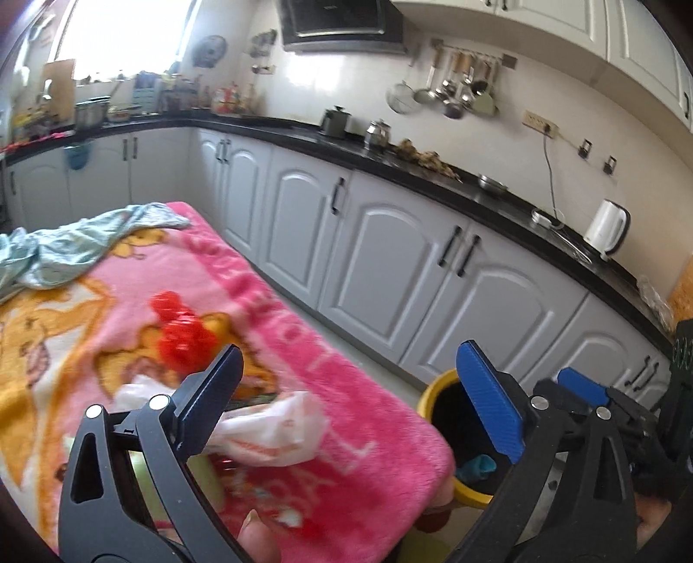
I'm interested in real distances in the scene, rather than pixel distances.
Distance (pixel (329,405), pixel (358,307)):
70.2 cm
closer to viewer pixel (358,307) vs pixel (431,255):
pixel (431,255)
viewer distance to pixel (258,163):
104.6 cm
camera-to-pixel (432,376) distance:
87.4 cm
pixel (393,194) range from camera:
75.2 cm
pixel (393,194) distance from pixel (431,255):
20.8 cm
